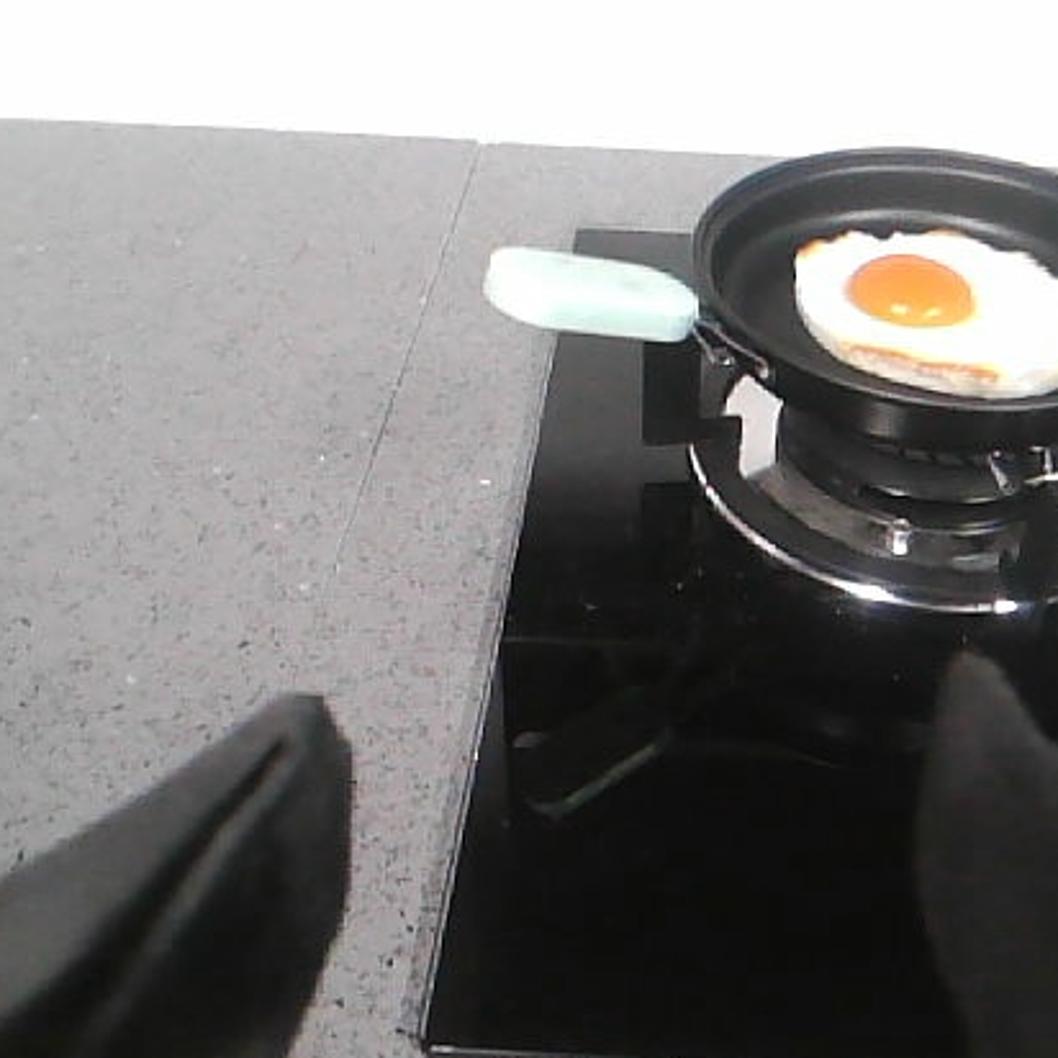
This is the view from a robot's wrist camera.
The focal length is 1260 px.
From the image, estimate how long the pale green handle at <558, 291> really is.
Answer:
I'd put the pale green handle at <558, 291> at 0.061 metres.
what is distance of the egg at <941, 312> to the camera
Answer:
Estimated at 0.413 metres.
